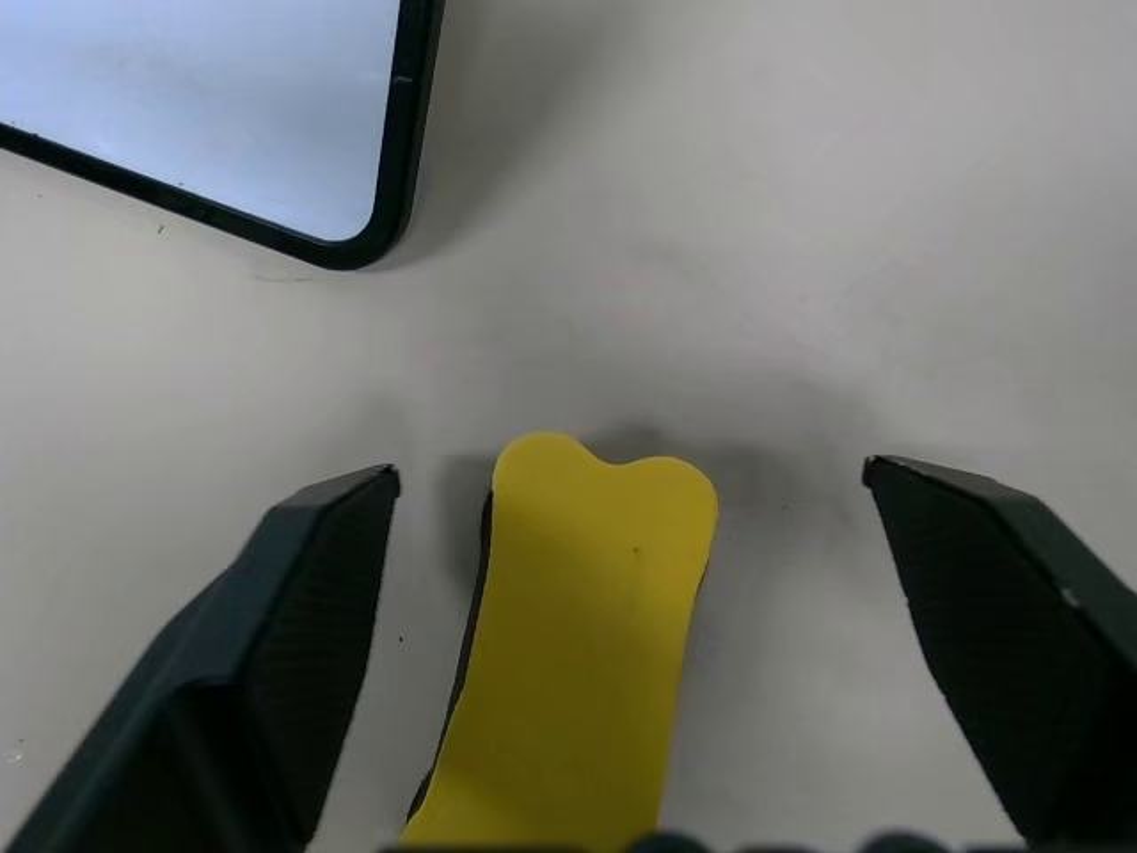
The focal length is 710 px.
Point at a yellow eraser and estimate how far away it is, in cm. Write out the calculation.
Location: (587, 624)
Edge pixels: (466, 638), (679, 682)
Size in pixels = sqrt((679 - 466)^2 + (682 - 638)^2) = 217 px
Real size ≈ 3.0 cm
Depth = focal length * real size / size in pixels = 710 * 3.0 / 217 = 9.8 cm
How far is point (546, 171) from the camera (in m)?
0.118
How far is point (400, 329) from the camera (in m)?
0.124
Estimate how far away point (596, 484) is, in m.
0.102
